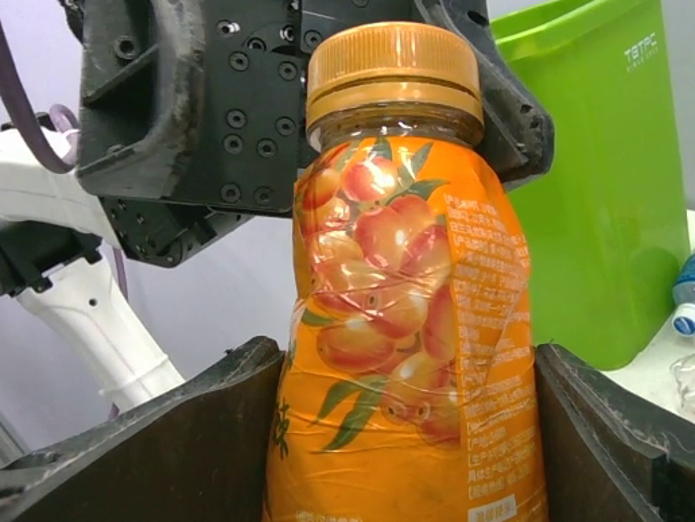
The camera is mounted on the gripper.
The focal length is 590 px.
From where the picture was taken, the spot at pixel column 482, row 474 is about 9.6 cm away.
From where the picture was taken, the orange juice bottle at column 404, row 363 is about 9.7 cm away.
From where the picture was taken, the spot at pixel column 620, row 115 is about 55.5 cm away.
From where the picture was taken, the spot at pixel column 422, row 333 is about 9.8 cm away.
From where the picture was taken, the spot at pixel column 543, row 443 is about 12.0 cm away.
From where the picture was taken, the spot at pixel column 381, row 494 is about 9.4 cm away.
